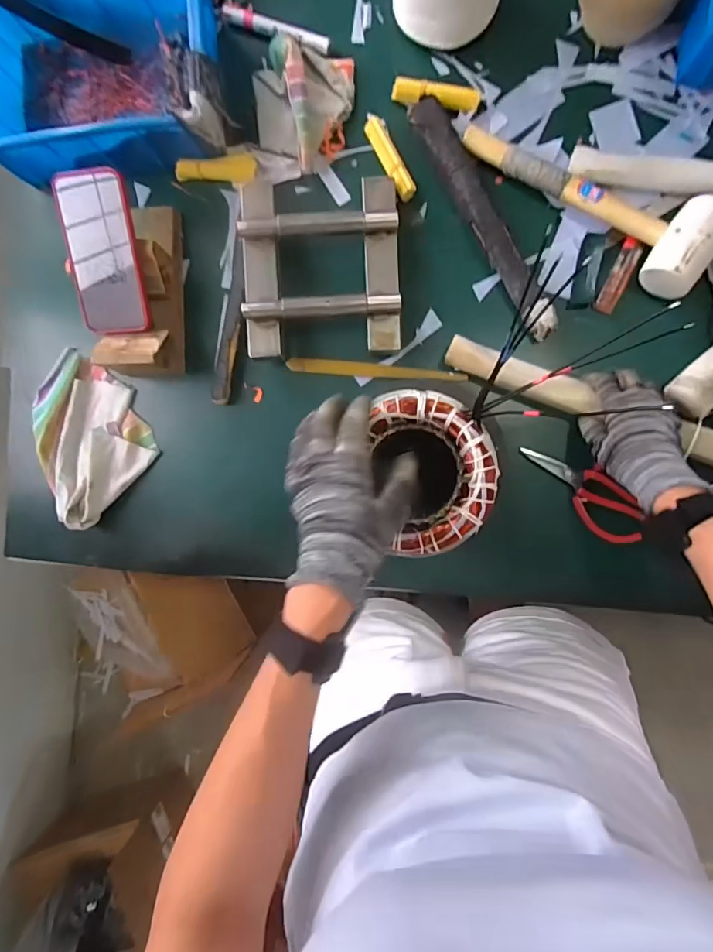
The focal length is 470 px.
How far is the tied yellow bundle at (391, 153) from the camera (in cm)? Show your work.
Edges: (368, 114), (411, 199)
Real size ≈ 11.1 cm
Size in pixels = √((411 - 368)² + (199 - 114)²) = 95 px
Depth = focal length · real size / size in pixels = 470 · 11.1 / 95 = 54.9 cm
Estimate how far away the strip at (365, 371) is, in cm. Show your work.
Edges: (286, 364), (467, 379)
Real size ≈ 21.9 cm
Size in pixels = √((467 - 286)² + (379 - 364)²) = 182 px
Depth = focal length · real size / size in pixels = 470 · 21.9 / 182 = 56.6 cm
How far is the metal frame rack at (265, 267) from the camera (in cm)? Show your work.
Edges: (259, 179), (259, 359)
Real size ≈ 20.8 cm
Size in pixels = 359 - 179 = 180 px
Depth = focal length · real size / size in pixels = 470 · 20.8 / 180 = 54.3 cm
